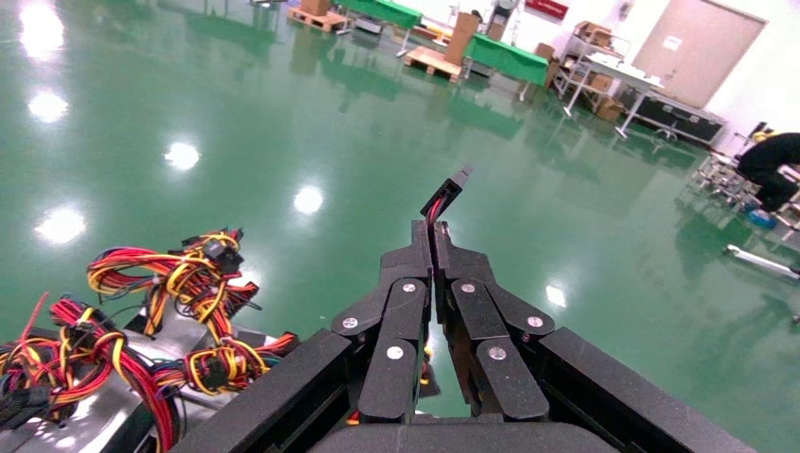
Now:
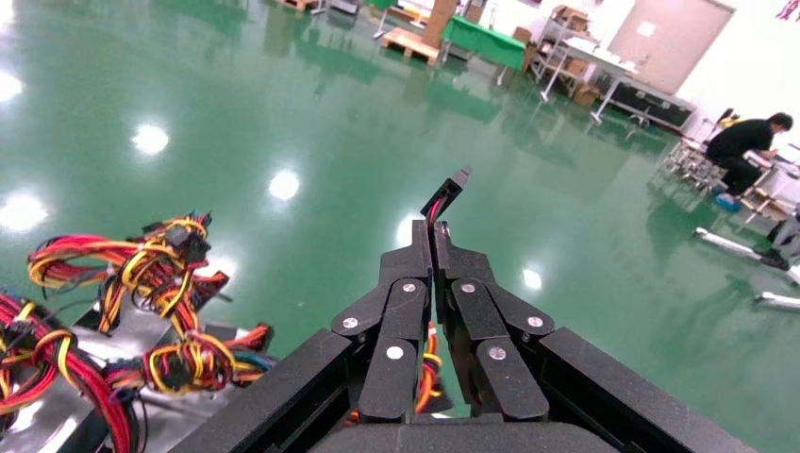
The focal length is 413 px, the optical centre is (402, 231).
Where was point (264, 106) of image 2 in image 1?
[291, 124]
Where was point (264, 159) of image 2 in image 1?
[290, 176]
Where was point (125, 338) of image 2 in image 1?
[168, 341]
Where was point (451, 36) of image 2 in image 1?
[473, 53]
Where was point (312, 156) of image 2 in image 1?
[336, 172]
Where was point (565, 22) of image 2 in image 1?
[588, 37]
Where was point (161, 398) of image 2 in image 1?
[200, 396]
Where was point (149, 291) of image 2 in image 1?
[189, 298]
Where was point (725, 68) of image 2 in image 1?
[757, 81]
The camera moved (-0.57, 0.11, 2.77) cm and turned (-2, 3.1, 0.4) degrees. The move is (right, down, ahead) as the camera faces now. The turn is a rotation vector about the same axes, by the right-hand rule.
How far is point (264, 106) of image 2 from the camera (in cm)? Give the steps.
Match in image 1: (291, 124)
Lens distortion: small
Without the rotation = (291, 124) rotated by (2, -3.1, -0.4) degrees = (265, 107)
Parallax in x = 265 - 264 = 1 px, too small to triangulate
Depth: about 250.9 cm
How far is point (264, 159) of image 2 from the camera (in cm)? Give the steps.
Match in image 1: (290, 176)
Lens distortion: small
Without the rotation = (290, 176) rotated by (2, -3.1, -0.4) degrees = (265, 161)
Parallax in y = 161 - 159 = 2 px, too small to triangulate
Depth: about 207.4 cm
